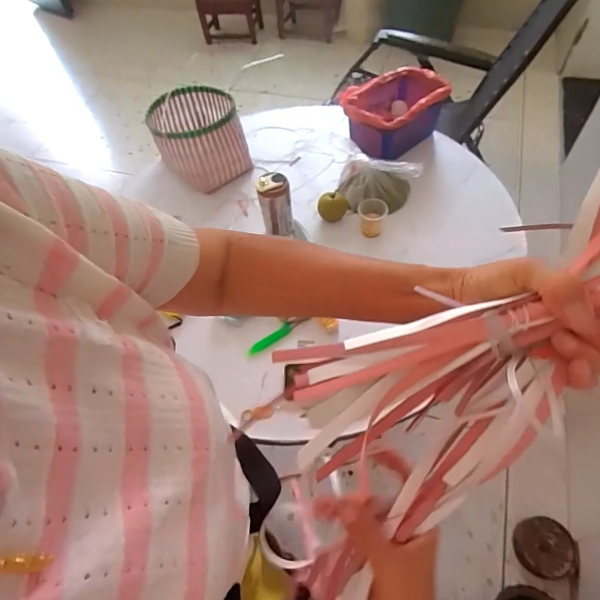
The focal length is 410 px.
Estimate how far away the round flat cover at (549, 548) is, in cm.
111.6
